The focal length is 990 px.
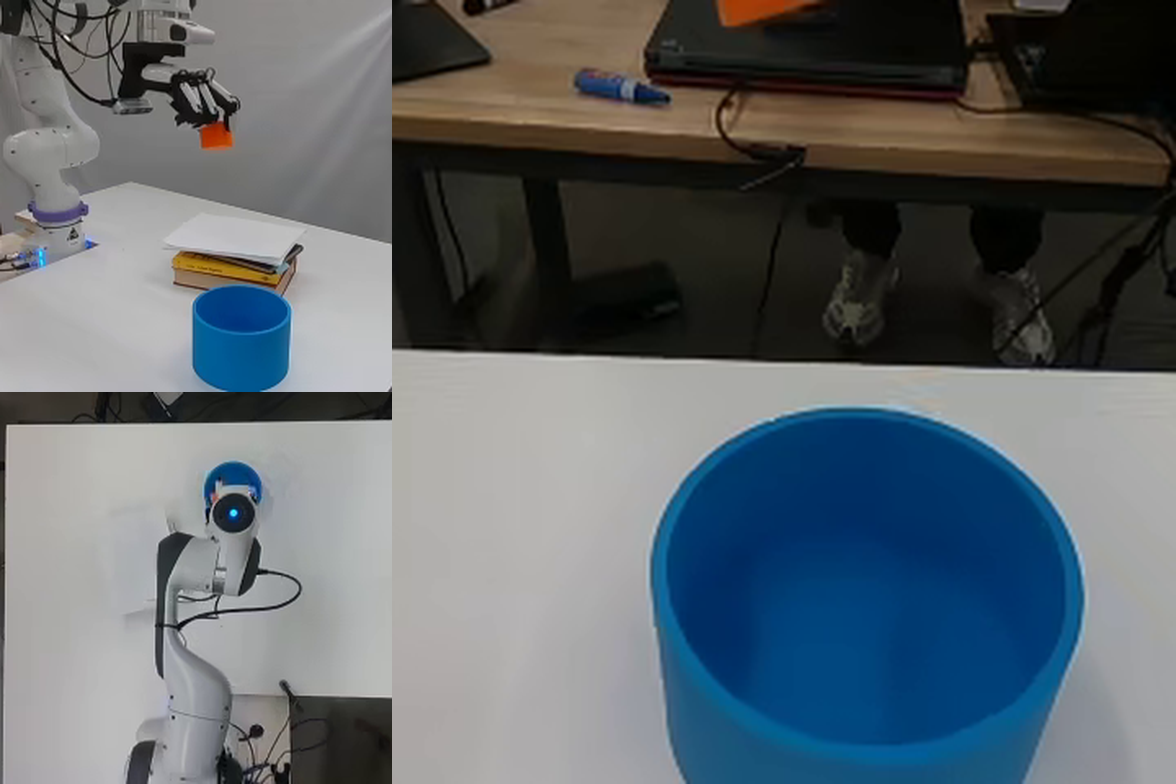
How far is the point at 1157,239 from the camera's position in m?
1.099

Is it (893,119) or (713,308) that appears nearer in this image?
(893,119)

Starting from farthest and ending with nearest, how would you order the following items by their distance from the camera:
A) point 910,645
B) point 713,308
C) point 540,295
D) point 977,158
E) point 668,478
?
point 713,308, point 540,295, point 977,158, point 668,478, point 910,645

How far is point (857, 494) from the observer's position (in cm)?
47.5

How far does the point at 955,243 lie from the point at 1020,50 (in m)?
1.143

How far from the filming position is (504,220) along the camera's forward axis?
2242 millimetres

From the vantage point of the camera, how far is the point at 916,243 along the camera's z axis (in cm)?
232.4

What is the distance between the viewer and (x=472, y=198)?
1972 millimetres

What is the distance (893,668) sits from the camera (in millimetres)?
464

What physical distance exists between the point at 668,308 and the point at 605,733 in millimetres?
1697

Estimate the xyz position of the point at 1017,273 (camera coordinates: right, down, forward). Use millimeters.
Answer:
(479, -245, 2036)

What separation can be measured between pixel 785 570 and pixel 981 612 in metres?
0.097

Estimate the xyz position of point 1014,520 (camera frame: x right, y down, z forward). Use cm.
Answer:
(9.9, 5.6, 42.6)

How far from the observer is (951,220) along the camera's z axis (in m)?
2.392

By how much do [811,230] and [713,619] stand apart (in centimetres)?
195.7

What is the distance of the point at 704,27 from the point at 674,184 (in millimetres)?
207

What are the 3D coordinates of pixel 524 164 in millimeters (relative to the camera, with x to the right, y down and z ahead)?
(-293, -257, 1127)

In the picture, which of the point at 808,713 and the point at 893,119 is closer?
the point at 808,713

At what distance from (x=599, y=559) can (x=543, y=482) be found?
0.064 meters

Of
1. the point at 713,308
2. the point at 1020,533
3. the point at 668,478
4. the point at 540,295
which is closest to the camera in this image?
the point at 1020,533

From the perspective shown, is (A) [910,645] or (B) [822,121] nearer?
(A) [910,645]

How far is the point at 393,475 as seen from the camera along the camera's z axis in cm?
54.8

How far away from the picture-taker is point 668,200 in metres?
2.429
